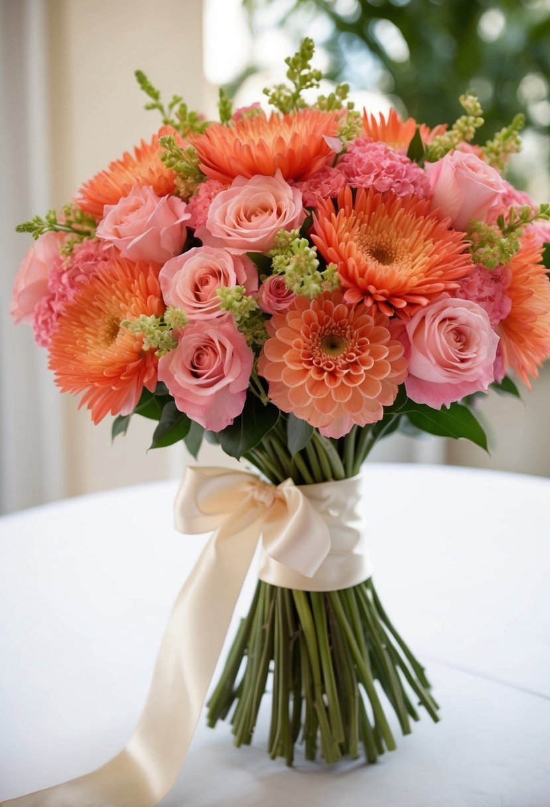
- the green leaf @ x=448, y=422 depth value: 65.8 centimeters
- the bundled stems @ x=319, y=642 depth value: 68.5 centimeters
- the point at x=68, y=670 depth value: 76.4 centimeters
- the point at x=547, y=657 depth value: 77.6 centimeters
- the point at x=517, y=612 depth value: 83.3 centimeters
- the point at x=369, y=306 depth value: 58.0 centimeters
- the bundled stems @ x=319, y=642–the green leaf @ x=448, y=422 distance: 15.3 centimeters
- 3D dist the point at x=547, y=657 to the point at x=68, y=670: 32.3 centimeters
